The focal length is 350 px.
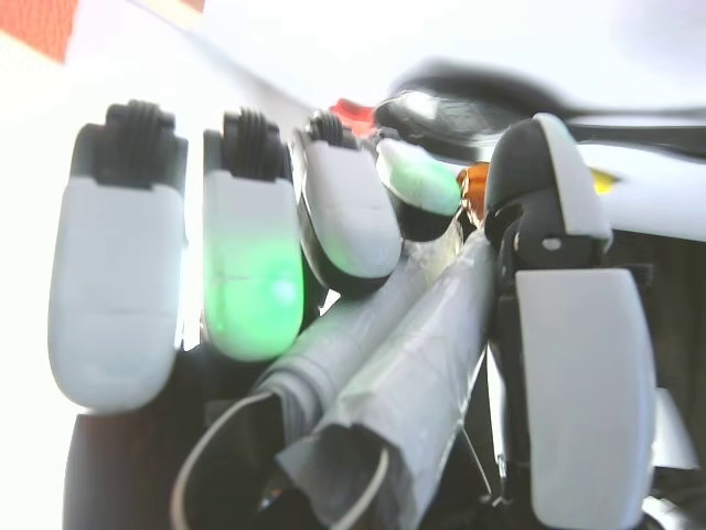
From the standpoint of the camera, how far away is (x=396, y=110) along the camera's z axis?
1.039ft

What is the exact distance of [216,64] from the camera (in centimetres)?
35.6

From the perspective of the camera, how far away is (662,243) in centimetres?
54.2

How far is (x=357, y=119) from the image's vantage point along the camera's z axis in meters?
0.375

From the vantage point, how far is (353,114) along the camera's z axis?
14.73 inches

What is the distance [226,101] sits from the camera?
0.387m
